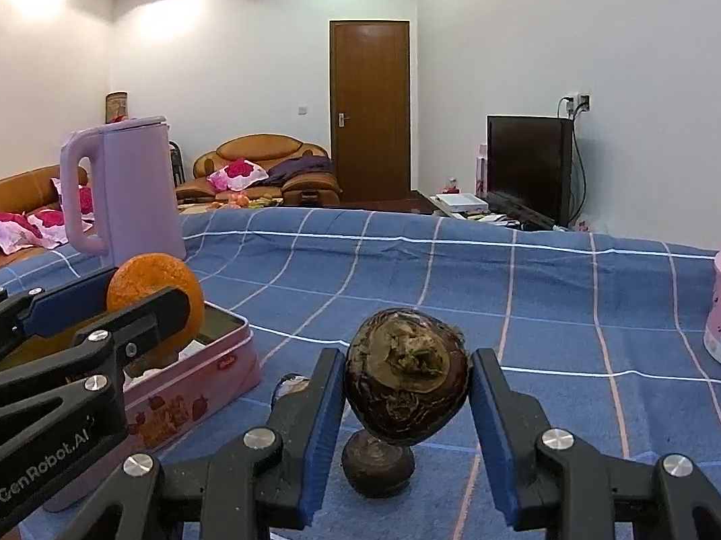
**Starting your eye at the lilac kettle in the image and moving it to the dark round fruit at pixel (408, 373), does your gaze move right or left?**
right

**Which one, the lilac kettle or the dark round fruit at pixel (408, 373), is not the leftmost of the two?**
the dark round fruit

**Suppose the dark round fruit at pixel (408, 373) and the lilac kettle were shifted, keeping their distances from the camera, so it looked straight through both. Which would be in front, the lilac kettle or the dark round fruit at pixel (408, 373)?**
the dark round fruit

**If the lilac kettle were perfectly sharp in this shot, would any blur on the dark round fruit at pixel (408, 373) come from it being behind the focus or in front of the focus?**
in front of the focus

